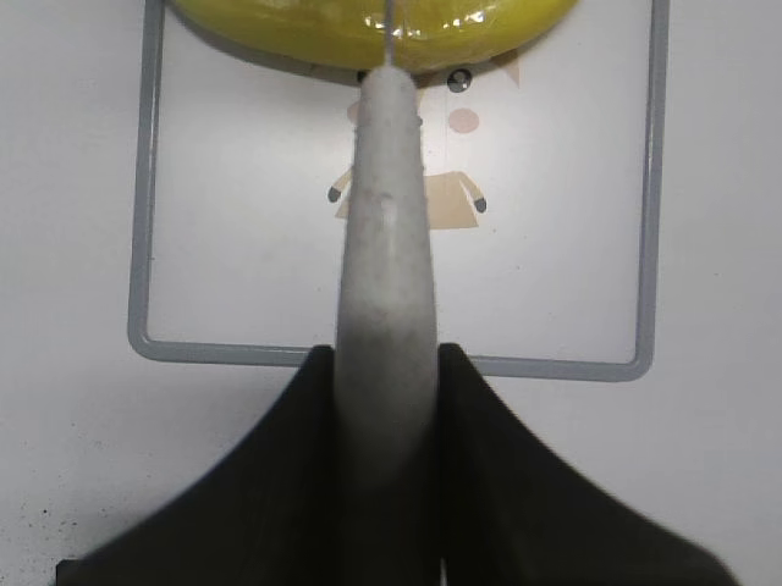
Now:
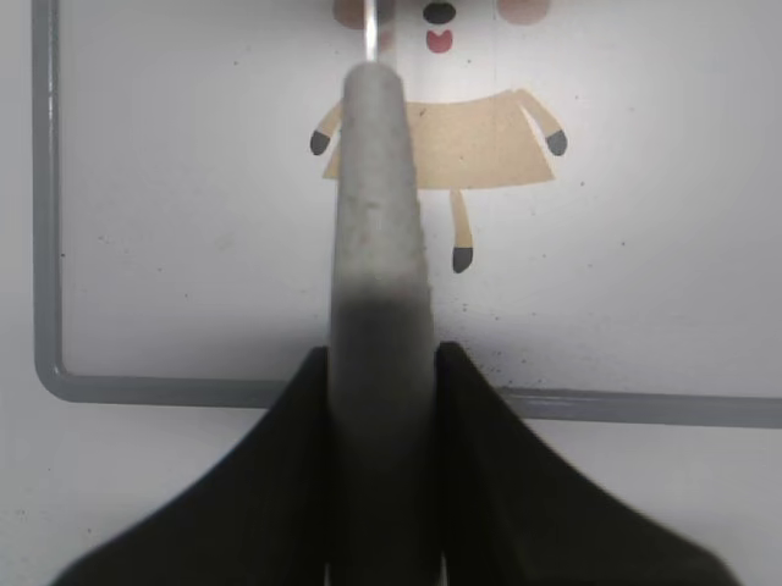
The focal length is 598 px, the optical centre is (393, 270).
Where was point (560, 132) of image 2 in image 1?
[482, 198]
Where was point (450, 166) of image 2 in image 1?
hidden
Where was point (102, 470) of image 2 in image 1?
[165, 410]
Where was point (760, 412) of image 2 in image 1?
[591, 369]
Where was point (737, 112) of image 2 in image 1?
[581, 194]
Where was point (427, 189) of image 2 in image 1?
hidden
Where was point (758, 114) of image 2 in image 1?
[593, 196]
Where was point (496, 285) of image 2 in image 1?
[442, 289]
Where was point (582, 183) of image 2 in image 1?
[494, 230]
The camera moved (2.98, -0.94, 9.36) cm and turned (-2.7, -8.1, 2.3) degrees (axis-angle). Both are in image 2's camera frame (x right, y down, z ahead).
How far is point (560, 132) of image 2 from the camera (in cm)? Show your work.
Same point in image 1: (482, 198)
Lens distortion: small
Corrected for the turn = (482, 198) rotated by (2.7, 8.1, -2.3) degrees = (568, 161)
Parallax in y = 161 - 132 = 29 px
Pixels from centre = 161 - 270 = -109 px
Depth = (focal length * move down - pixels from centre * move ahead) / parallax = (598 * (-0.94) - (-109) * 9.36) / 29 = (-562.12 - (-1020.24)) / 29 = 458.12 / 29 = 15.8 cm
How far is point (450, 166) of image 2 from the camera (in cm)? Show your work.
Same point in image 1: hidden, so can't triangulate
Depth by eye ~ 16.0 cm
